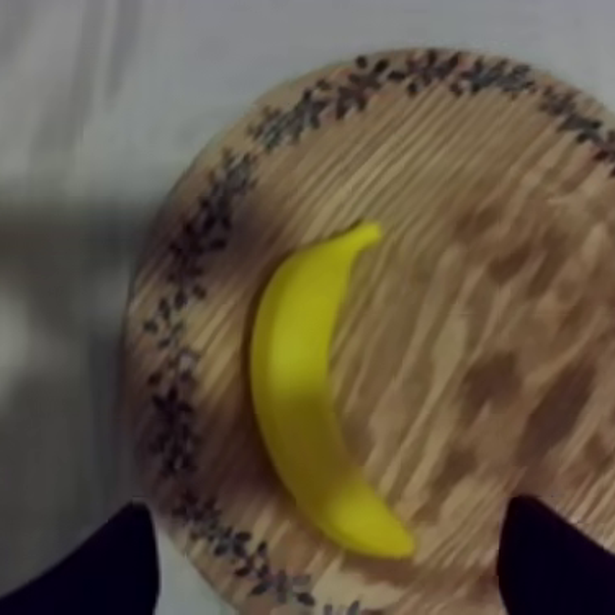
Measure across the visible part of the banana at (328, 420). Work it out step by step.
True size ~ 15.0 cm
Opposite edges: (309, 247), (342, 546)
Size in the image = sqrt((342 - 309)**2 + (546 - 247)**2) = 301 px
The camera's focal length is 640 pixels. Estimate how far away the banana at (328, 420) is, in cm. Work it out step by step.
Depth = focal length * true size / size in the image = 640 * 15.0 / 301 = 31.9 cm
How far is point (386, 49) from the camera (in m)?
0.325
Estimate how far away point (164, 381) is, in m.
0.311
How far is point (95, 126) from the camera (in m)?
0.322
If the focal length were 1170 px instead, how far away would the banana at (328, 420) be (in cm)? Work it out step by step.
Depth = focal length * true size / size in the image = 1170 * 15.0 / 301 = 58.3 cm
